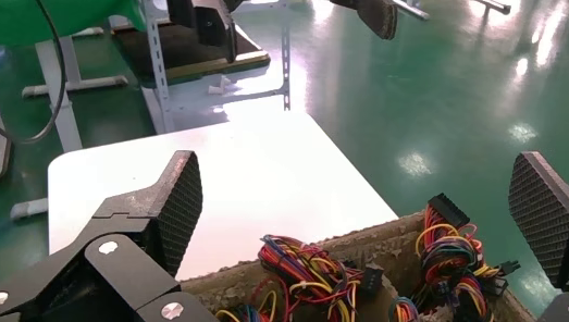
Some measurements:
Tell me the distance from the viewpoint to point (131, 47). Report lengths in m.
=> about 1.977 m
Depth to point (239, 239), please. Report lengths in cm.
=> about 82.8 cm
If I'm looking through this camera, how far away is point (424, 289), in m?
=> about 0.463 m
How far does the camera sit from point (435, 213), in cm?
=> about 47.4 cm
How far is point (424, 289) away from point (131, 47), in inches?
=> about 70.7 in
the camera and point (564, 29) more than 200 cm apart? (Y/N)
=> Y
